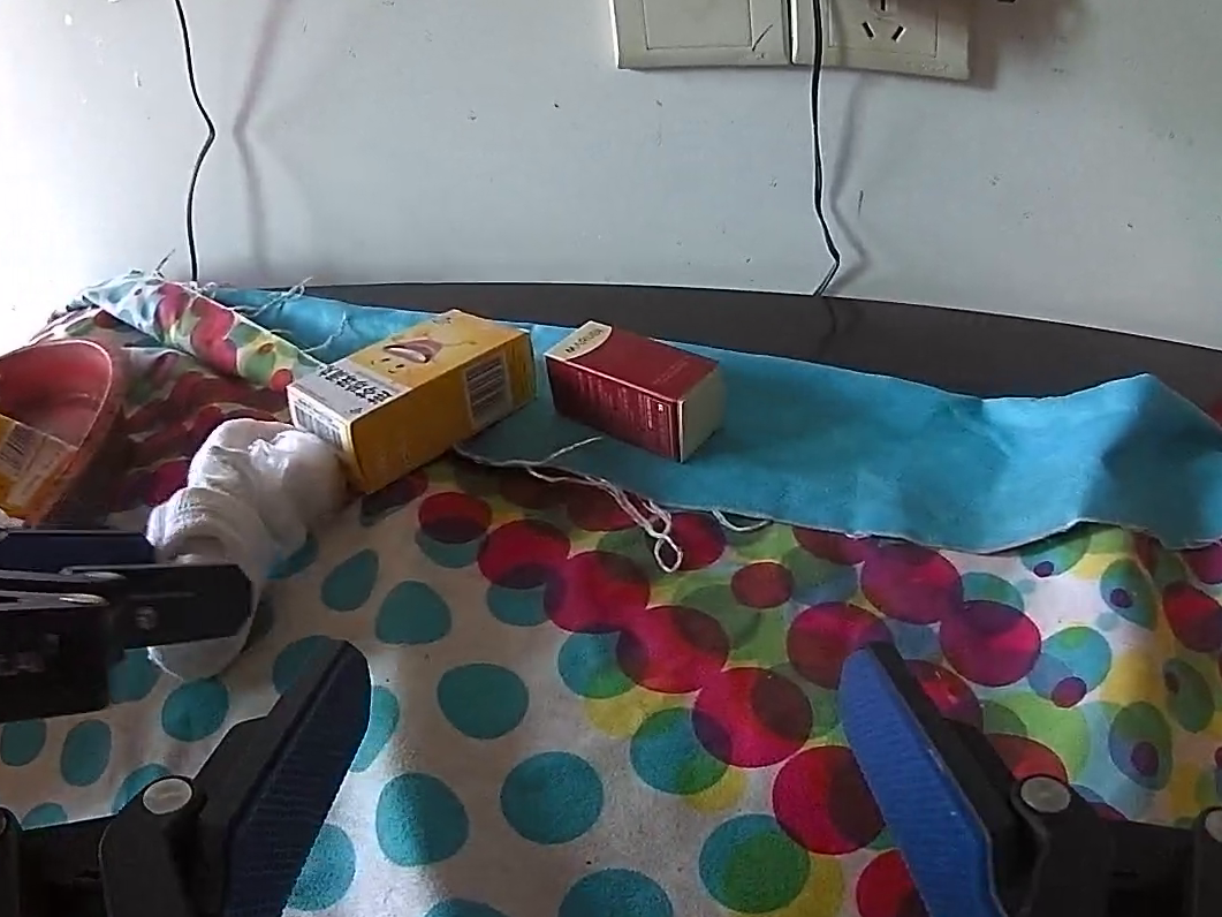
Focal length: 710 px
> Estimate the red box located at (616, 381)'s real width, not how big it looks in the image.
A: 4cm
B: 1cm
C: 7cm
D: 2cm
A
> Let me know the depth of the yellow box located at (418, 392).
A: 24cm
B: 14cm
C: 40cm
A
> wondering how long the red box located at (616, 381) is
A: 7cm
B: 13cm
C: 3cm
A
> The polka-dot cloth vs the red box located at (616, 381), which is nearer the lens?
A: the red box
B: the polka-dot cloth
B
